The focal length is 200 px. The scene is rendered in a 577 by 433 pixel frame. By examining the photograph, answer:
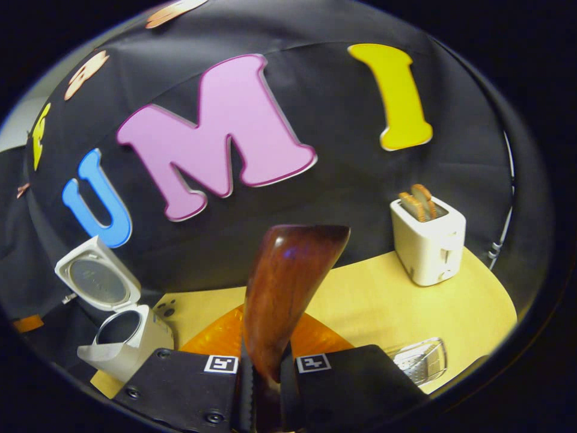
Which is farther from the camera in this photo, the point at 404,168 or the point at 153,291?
the point at 153,291

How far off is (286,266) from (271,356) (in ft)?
0.170

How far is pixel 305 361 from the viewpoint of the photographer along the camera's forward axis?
0.208 ft

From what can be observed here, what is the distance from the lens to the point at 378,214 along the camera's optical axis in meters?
0.463

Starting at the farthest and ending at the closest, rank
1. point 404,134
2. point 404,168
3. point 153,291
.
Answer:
point 153,291
point 404,168
point 404,134

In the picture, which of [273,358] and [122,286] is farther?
[122,286]

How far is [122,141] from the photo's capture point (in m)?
0.273

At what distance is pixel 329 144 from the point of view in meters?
0.351

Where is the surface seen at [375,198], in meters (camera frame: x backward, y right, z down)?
(-0.437, 0.213, -0.051)

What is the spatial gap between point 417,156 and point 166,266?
78.2 cm

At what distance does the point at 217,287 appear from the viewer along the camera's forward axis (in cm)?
56.7

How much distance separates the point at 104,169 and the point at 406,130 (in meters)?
0.717

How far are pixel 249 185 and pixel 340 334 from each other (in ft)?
1.297

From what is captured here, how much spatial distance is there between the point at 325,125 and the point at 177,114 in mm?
283

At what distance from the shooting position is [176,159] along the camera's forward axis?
1.042 feet

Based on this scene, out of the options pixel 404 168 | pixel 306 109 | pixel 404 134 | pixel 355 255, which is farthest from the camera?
pixel 355 255

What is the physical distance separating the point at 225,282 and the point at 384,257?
0.487 m

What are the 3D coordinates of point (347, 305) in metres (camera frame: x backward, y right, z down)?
(-0.393, 0.144, 0.230)

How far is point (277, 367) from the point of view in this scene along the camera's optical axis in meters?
0.065

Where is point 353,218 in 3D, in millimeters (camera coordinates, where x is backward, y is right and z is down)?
(-459, 160, 3)

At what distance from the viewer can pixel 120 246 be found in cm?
40.6

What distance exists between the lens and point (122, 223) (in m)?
0.370

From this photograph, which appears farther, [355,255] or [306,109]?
[355,255]
